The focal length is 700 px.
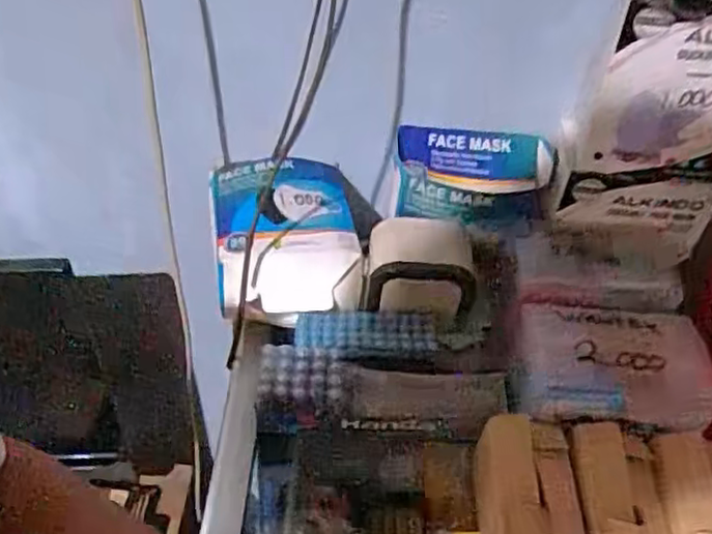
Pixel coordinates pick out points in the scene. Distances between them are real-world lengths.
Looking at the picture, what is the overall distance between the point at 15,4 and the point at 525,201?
0.450 meters

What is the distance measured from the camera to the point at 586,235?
0.581 m

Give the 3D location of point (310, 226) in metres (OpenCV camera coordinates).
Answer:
(-0.040, -0.034, 0.600)

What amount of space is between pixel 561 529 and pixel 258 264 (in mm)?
299

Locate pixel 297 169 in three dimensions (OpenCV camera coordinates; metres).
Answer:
(-0.054, -0.088, 0.646)

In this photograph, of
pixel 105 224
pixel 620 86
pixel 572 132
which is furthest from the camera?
pixel 105 224

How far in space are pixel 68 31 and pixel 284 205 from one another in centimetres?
23.0

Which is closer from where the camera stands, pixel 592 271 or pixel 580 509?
pixel 580 509

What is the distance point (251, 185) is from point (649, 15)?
33.0cm

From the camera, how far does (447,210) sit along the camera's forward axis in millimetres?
609

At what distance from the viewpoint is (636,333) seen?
1.721 feet

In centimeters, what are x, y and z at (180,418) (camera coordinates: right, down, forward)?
(-20.5, 17.8, 79.4)

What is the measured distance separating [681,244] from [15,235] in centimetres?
65.5

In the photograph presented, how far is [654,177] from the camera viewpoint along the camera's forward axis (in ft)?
1.904

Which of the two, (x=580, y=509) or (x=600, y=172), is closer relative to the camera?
(x=580, y=509)

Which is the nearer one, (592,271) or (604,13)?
(592,271)

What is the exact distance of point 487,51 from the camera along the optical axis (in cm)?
83.5

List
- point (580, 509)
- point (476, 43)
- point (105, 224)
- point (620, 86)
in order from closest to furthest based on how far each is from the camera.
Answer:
1. point (580, 509)
2. point (620, 86)
3. point (105, 224)
4. point (476, 43)

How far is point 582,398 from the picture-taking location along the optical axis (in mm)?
491

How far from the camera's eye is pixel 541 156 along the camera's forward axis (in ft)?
2.038

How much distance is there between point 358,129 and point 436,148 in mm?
238

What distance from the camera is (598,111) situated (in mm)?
554

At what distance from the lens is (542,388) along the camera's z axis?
50.7cm
